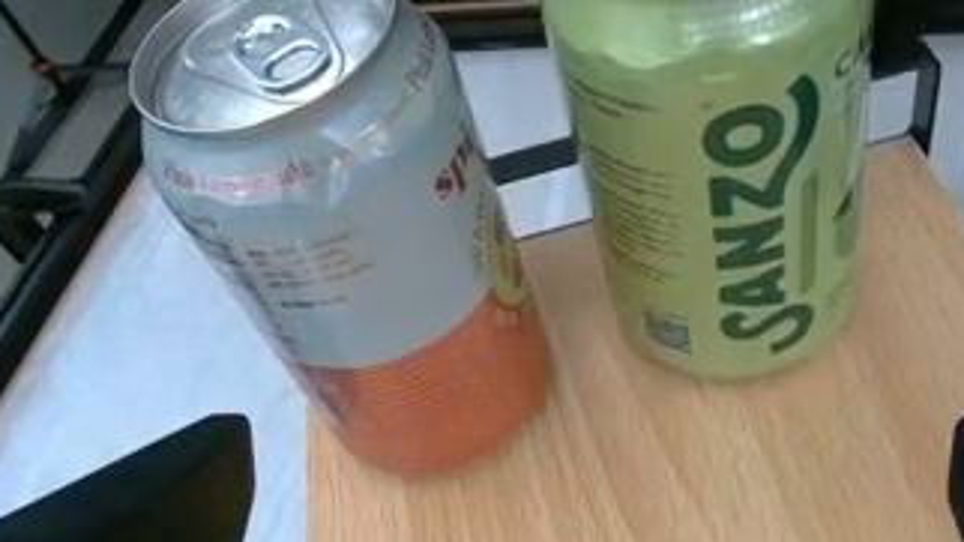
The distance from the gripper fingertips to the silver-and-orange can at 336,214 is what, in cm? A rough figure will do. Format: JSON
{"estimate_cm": 9}
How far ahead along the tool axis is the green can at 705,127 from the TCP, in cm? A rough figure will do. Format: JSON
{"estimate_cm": 9}
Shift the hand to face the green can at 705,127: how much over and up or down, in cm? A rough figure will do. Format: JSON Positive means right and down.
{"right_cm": 3, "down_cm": -2}
